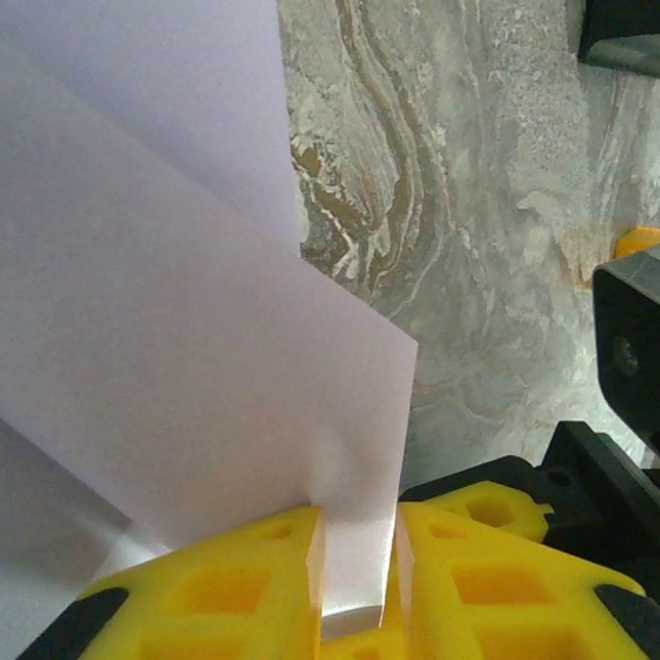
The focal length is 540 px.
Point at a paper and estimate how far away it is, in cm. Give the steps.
Position in the image: (204, 378)
Opposite edges: (39, 446), (216, 201)
Size in the image = sqrt((216 - 39)^2 + (446 - 201)^2) = 302 px
Real size ≈ 4.1 cm
Depth = focal length * real size / size in the image = 540 * 4.1 / 302 = 7.3 cm
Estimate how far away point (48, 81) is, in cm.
6.1
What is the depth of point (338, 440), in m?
0.095
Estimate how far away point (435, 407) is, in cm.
16.7
